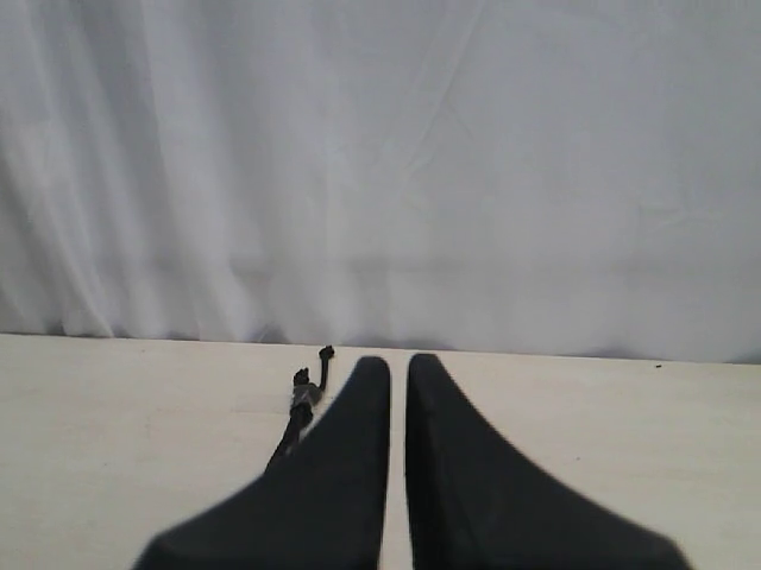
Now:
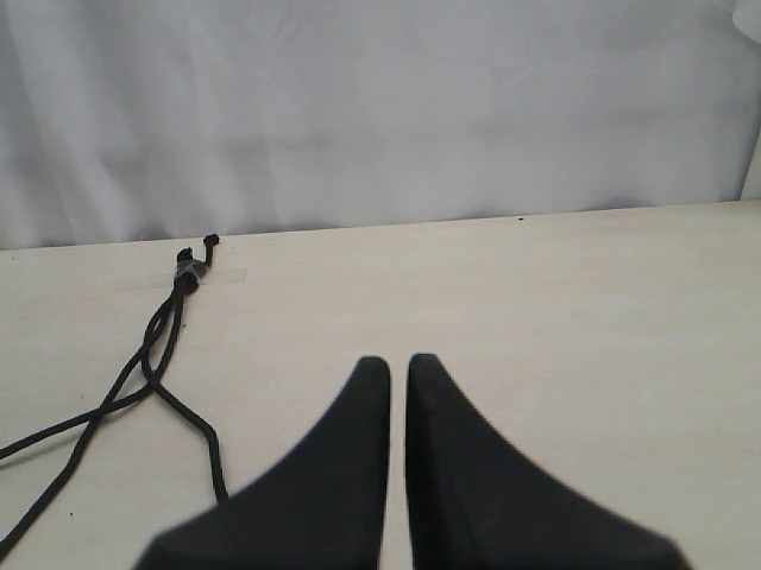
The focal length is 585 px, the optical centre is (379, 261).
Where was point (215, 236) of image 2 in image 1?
[330, 349]
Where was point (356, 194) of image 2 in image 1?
[476, 319]
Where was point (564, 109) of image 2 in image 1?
[722, 256]
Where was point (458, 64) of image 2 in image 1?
[602, 203]
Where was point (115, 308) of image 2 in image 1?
[233, 435]
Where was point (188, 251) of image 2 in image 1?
[305, 372]
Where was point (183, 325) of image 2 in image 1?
hidden
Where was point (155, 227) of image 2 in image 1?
[273, 330]
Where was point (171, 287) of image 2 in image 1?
[288, 416]
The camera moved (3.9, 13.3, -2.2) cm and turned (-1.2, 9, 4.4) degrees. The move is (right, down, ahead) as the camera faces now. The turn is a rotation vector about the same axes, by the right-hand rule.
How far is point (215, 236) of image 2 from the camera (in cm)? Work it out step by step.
Match in image 1: (330, 349)
Lens distortion: small
With the camera's turn undone = (330, 349) rotated by (1.2, -9, -4.4) degrees = (243, 346)
Parallax in y = 346 - 236 = 110 px
Pixels from centre = 346 - 261 = 85 px
Depth = (focal length * move down - pixels from centre * move ahead) / parallax = (585 * 13.3 - 85 * (-2.2)) / 110 = (7780.5 - (-187)) / 110 = 7967.5 / 110 = 72.4 cm
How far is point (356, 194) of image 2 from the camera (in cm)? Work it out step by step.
Match in image 1: (476, 319)
Lens distortion: small
With the camera's turn undone = (476, 319) rotated by (1.2, -9, -4.4) degrees = (387, 302)
Parallax in y = 302 - 194 = 108 px
Pixels from centre = 302 - 261 = 41 px
Depth = (focal length * move down - pixels from centre * move ahead) / parallax = (585 * 13.3 - 41 * (-2.2)) / 108 = (7780.5 - (-90.2)) / 108 = 7870.7 / 108 = 72.9 cm
